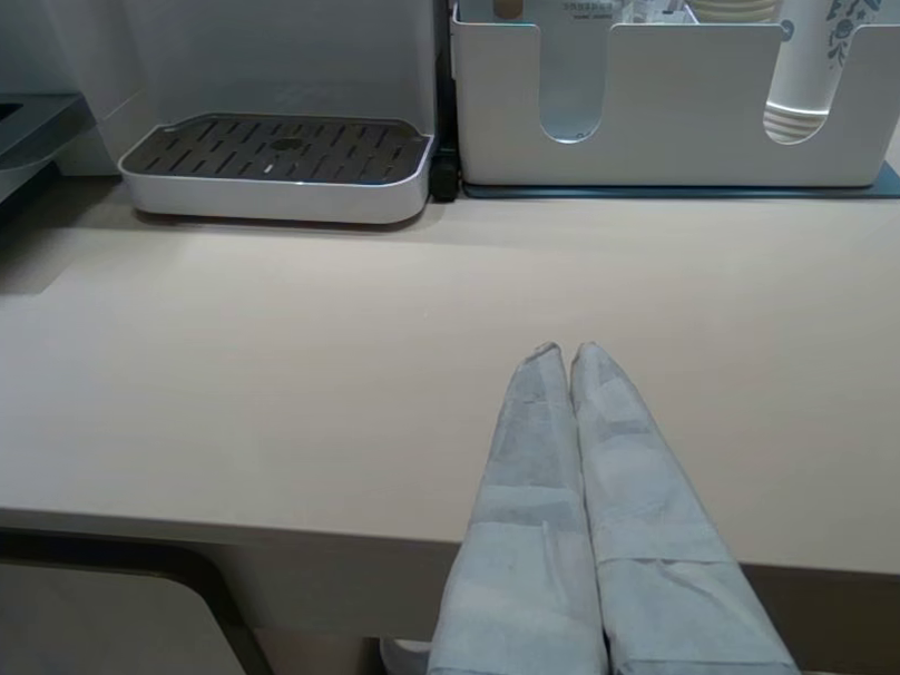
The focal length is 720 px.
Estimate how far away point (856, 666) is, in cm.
32.7
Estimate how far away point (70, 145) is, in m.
0.471
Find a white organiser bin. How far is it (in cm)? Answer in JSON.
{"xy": [680, 137], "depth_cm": 45.7}
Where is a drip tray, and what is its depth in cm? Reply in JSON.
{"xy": [219, 165], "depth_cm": 44.9}
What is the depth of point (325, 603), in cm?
33.0
